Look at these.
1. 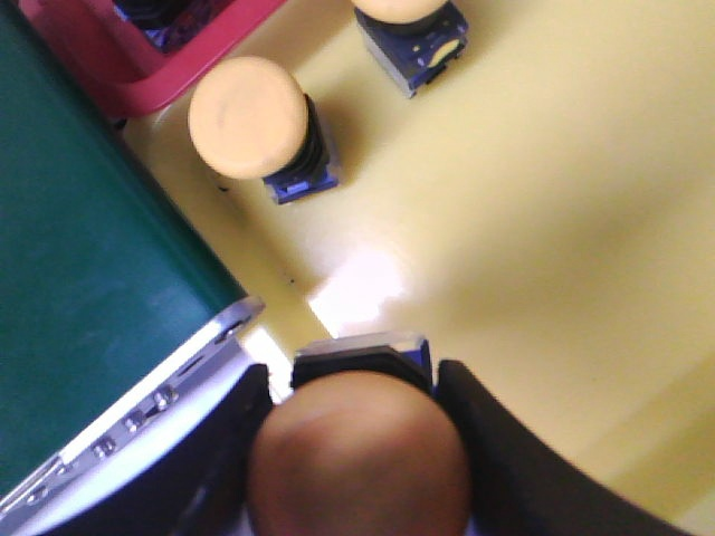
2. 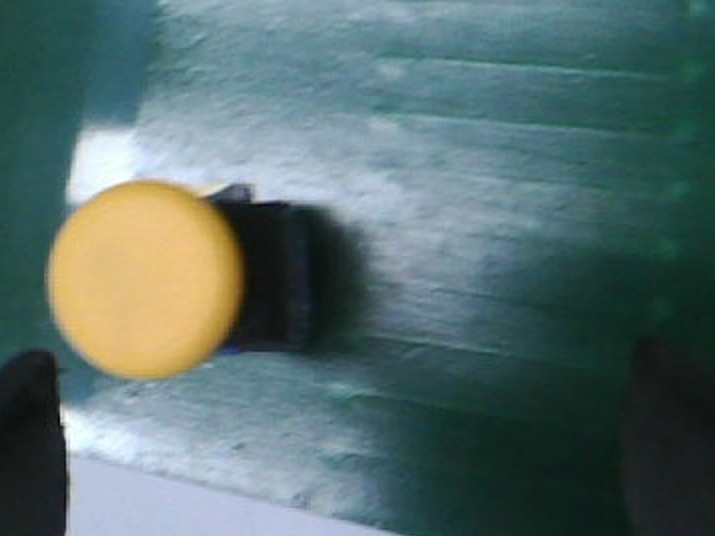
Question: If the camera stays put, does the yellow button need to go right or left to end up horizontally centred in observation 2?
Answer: Right.

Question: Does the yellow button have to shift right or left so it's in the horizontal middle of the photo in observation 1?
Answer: Right.

